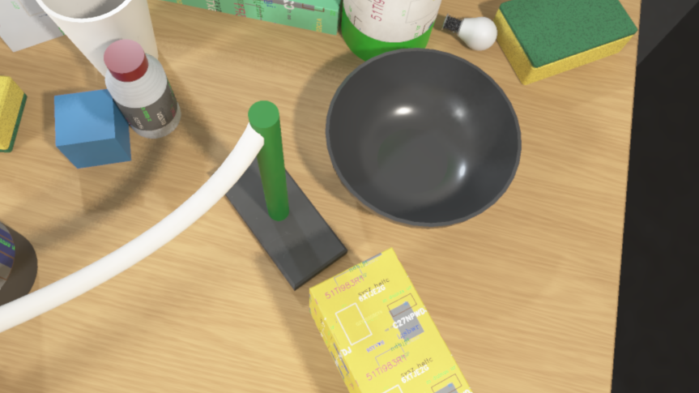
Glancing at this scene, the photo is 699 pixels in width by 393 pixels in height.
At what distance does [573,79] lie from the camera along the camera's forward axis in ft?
1.88

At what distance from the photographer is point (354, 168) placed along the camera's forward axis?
0.51 metres

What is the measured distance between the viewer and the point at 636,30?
1.814 feet

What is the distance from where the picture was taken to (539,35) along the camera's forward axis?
1.786 ft

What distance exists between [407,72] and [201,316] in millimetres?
273

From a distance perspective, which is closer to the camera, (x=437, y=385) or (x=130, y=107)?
(x=437, y=385)

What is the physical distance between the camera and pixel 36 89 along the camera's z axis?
534 mm

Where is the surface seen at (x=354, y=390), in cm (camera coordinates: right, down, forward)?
(0.3, 13.7, 41.3)

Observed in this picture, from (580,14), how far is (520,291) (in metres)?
0.27

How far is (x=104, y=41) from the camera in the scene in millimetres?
467

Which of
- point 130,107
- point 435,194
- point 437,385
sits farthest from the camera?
point 435,194

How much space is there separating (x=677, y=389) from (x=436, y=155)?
0.45 meters

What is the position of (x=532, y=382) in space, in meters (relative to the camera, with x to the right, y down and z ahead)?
(0.147, 0.149, 0.472)

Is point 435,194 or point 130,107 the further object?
point 435,194

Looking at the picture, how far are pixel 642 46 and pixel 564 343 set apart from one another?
1.33m

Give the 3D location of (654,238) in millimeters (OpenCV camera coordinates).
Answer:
(437, 60, 846)

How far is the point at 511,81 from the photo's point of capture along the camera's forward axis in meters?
0.57

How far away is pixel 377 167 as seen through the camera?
52.4 cm

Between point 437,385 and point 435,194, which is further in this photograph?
point 435,194

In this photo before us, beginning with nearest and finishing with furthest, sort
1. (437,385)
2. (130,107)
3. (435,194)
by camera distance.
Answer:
(437,385) → (130,107) → (435,194)

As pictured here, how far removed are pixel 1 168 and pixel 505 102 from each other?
43.5 centimetres

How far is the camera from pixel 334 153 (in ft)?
1.59

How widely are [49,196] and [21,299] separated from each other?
18.8 cm
